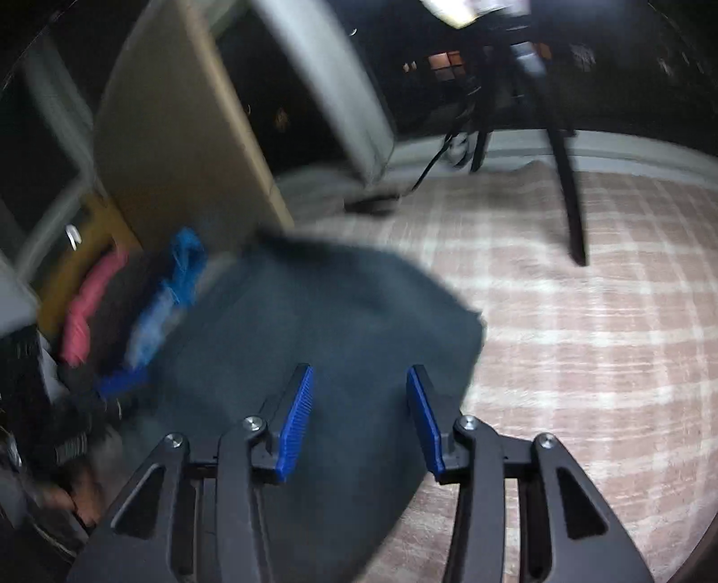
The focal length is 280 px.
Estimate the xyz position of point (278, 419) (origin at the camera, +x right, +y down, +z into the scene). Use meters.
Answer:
(-0.027, 0.039, 0.082)

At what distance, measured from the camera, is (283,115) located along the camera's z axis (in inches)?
13.03

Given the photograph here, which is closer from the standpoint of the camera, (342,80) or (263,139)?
(342,80)

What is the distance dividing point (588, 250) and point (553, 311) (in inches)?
2.82

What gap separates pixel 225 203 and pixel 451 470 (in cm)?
39.3

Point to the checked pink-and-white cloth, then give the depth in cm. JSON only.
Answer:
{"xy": [583, 340], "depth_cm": 13.2}

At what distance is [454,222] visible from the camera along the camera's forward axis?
239 mm

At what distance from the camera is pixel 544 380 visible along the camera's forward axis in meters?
0.132

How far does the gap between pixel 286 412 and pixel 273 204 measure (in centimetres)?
28.1

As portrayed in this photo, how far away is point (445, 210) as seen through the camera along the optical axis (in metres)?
0.254

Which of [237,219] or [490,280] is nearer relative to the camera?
[490,280]

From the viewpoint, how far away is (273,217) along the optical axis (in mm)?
323

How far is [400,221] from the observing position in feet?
0.890

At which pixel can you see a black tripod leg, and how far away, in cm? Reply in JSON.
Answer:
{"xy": [570, 189], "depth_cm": 14.7}

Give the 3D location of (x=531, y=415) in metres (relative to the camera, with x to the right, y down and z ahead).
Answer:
(0.095, 0.065, 0.124)

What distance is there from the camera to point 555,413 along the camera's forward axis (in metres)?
0.118

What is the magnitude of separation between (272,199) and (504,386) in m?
0.305

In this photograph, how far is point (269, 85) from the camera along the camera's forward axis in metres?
0.285

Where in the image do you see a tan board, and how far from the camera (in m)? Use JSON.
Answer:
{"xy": [179, 148], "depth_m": 0.290}

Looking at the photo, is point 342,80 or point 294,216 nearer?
point 342,80
